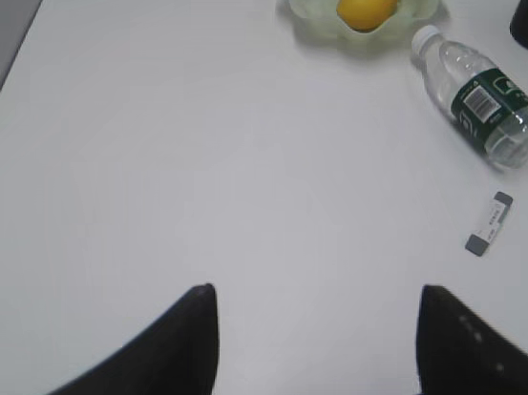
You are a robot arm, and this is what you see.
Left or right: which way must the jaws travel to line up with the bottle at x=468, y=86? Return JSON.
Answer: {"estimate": "right"}
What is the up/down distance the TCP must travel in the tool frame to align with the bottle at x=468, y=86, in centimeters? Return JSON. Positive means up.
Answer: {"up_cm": 1.0}
